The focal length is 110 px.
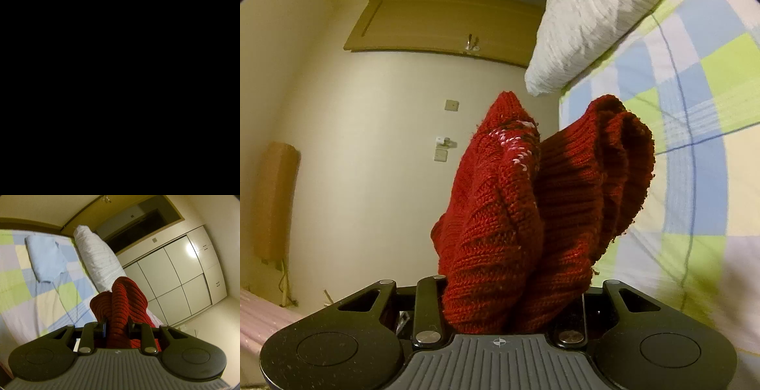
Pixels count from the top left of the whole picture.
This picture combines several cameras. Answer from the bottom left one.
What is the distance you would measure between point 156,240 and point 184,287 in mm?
1211

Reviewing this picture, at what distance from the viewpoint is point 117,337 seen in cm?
10.0

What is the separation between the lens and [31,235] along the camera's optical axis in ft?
1.409

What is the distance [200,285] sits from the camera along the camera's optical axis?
2121 mm

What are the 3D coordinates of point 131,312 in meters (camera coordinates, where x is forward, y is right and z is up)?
(0.140, 0.018, -0.027)

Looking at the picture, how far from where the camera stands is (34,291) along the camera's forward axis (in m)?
0.402

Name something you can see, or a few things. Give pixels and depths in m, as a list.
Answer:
- pale blue folded cloth (46, 259): 0.492 m
- pastel checked bedsheet (45, 300): 0.444 m
- long white textured bolster (97, 258): 0.882 m

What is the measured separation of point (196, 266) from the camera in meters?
2.038

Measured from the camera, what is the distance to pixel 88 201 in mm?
1373

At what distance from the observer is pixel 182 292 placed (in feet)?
7.397

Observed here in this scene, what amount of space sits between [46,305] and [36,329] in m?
0.132

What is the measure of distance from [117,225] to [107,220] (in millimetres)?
526

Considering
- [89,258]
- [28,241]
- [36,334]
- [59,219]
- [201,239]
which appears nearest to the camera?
[36,334]

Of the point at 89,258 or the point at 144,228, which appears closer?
the point at 89,258

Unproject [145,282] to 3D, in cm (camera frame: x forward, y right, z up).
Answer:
(238.2, 61.1, 18.6)

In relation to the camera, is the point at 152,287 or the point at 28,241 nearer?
the point at 28,241

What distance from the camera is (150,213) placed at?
233.1 centimetres

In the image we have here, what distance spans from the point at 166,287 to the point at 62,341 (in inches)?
98.63
